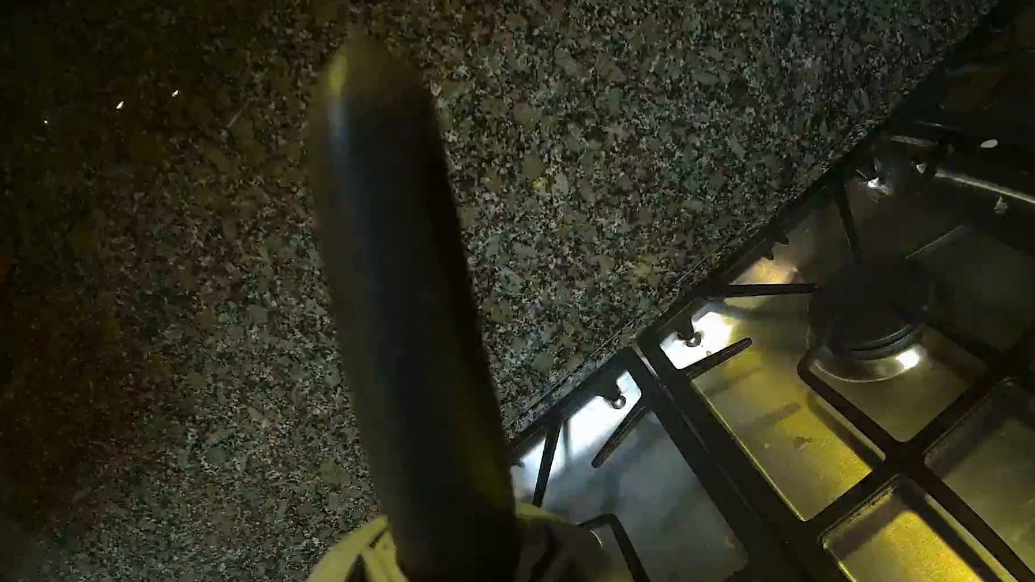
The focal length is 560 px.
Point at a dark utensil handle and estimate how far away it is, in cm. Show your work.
Pixel: (395, 270)
Edges: (352, 395), (487, 366)
Apparent span = √((487 - 352)² + (395 - 366)²) = 138 px
Actual span ≈ 2.1 cm
Distance = focal length · actual span / apparent span = 560 · 2.1 / 138 = 8.5 cm
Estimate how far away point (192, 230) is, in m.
0.456
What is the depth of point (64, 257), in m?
0.449
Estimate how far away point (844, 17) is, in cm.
43.9
